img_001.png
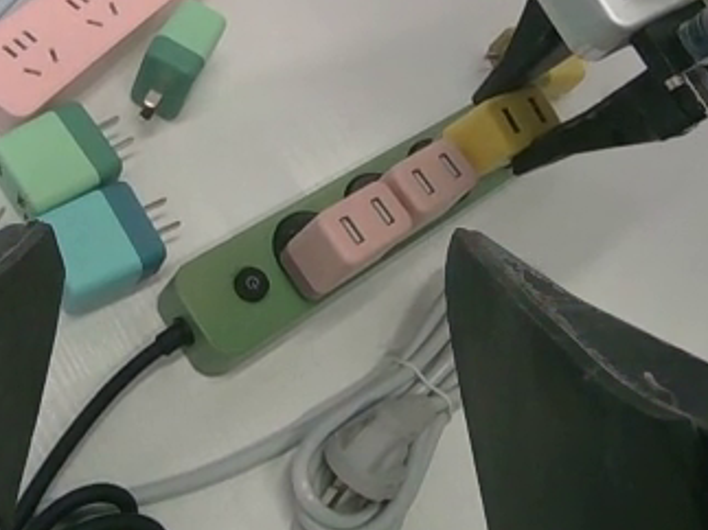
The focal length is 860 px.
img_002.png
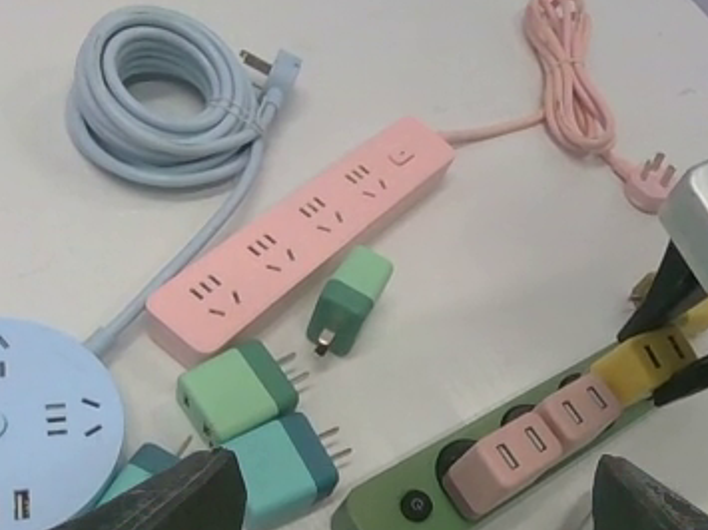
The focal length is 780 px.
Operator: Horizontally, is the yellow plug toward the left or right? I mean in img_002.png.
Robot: right
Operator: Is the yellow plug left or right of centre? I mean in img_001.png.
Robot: right
